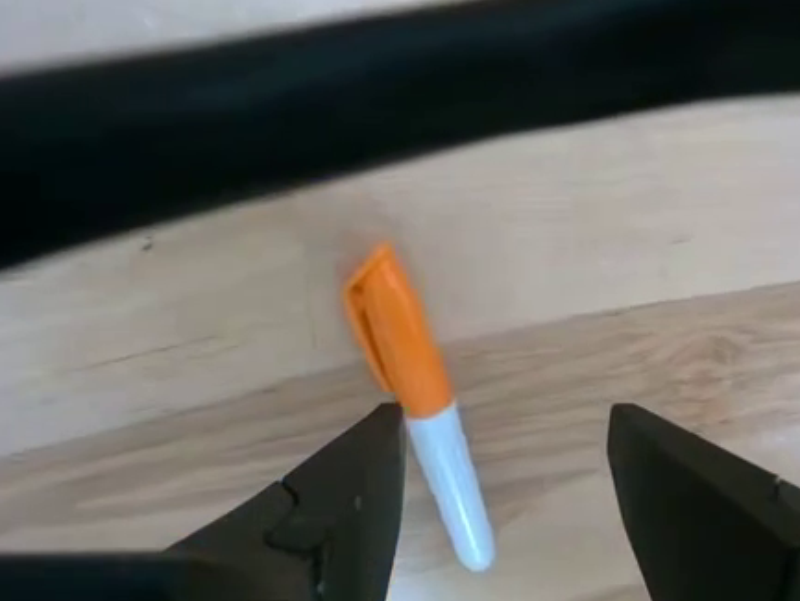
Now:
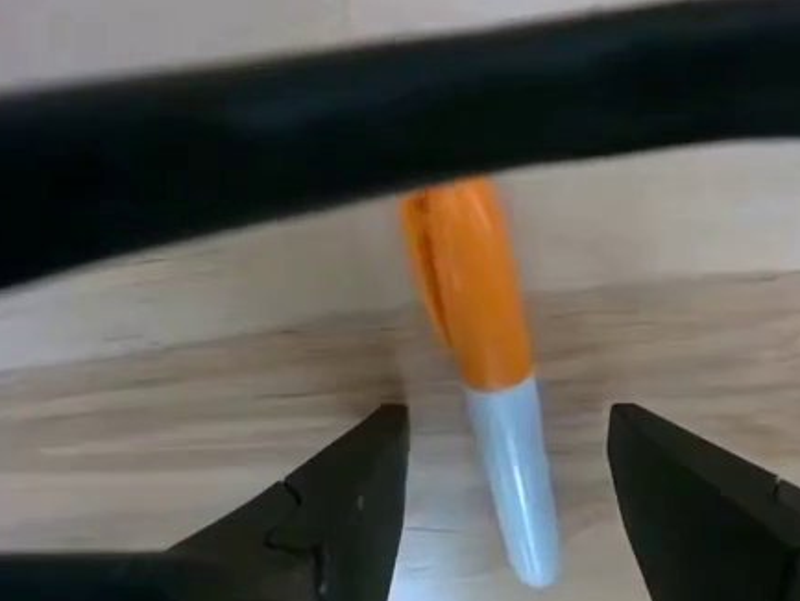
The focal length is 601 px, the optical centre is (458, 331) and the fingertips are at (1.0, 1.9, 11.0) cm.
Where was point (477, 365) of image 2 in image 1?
[412, 398]
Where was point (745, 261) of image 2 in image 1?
[598, 303]
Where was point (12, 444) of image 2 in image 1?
[58, 502]
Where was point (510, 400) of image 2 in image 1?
[439, 423]
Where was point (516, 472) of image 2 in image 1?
[451, 480]
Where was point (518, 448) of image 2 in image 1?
[449, 461]
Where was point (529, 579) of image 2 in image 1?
[471, 566]
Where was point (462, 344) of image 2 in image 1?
[400, 384]
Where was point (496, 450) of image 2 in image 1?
[432, 464]
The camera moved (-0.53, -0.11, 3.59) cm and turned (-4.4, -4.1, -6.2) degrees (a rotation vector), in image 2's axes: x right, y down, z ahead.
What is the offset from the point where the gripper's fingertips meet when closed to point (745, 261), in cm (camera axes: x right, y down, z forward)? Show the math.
In image 1: (598, 303)
Lens distortion: small
Corrected for the turn = (598, 303) rotated by (4.4, 4.1, 6.2) degrees = (650, 274)
Parallax in x = 650 − 745 = -95 px
Pixels from centre = 650 − 458 = 192 px
Depth = (focal length × move right − pixels from centre × move ahead) ÷ parallax = (601 × (-0.53) − 192 × 3.59) ÷ (-95) = (-318.53 − 689.28) ÷ (-95) = -1007.81 ÷ (-95) = 10.6 cm
Right of the camera = (x − centre x) × depth ÷ focal length = (745 − 458) × 10.6 ÷ 601 = 5.1 cm
Down from the camera = (y − centre y) × depth ÷ focal length = (261 − 331) × 10.6 ÷ 601 = -1.2 cm
Offset = (right, down, depth) − fingertips = (5.1, -1.2, 10.6) − (1.0, 1.9, 11.0) = (4.1, -3.1, -0.4) cm
Between the fingers? no
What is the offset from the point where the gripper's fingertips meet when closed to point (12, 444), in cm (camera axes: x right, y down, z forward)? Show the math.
In image 1: (58, 502)
Lens distortion: small
Corrected for the turn = (58, 502) rotated by (4.4, 4.1, 6.2) degrees = (110, 408)
Parallax in x = 110 − 12 = 98 px
Pixels from centre = 110 − 458 = -348 px
Depth = (focal length × move right − pixels from centre × move ahead) ÷ parallax = (601 × (-0.53) − (-348) × 3.59) ÷ 98 = (-318.53 − (-1249.32)) ÷ 98 = 930.79 ÷ 98 = 9.5 cm
Right of the camera ≈ -7.2 cm
Down from the camera ≈ 1.8 cm
Offset = (right, down, depth) − fingertips = (-7.2, 1.8, 9.5) − (1.0, 1.9, 11.0) = (-8.2, -0.1, -1.5) cm
Between the fingers? no
